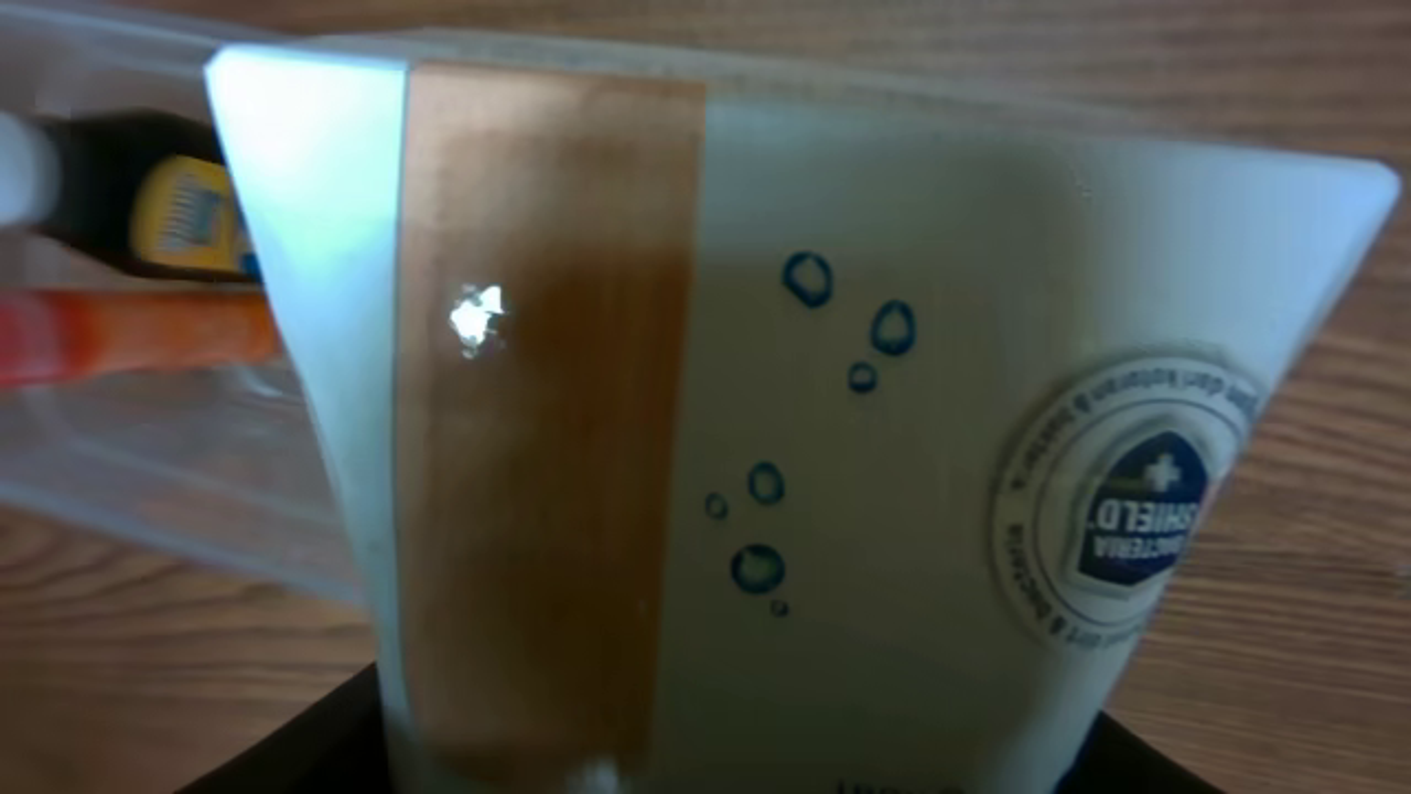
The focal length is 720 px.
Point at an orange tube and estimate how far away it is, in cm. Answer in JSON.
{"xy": [76, 334], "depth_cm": 20.8}
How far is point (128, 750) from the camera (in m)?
0.327
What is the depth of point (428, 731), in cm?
6.3
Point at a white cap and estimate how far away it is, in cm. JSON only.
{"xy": [36, 175], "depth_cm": 18.6}
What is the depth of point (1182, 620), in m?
0.247
